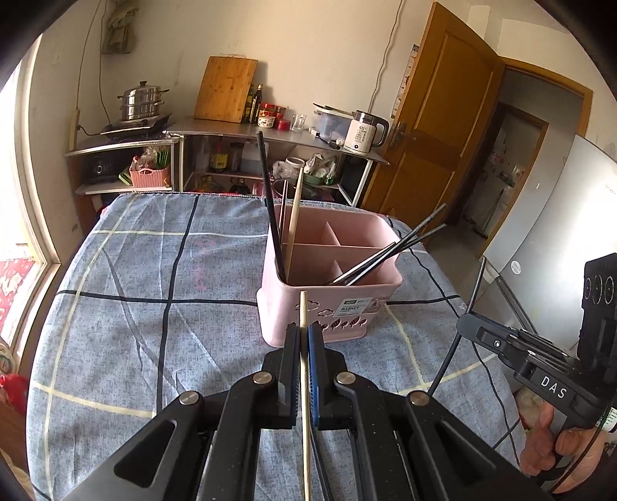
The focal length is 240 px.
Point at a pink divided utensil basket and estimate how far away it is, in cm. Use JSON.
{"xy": [332, 241], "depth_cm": 26.9}
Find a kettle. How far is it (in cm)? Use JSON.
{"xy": [361, 134], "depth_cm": 107.3}
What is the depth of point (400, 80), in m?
1.20
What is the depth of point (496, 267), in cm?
212.7
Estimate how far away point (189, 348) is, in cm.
24.3
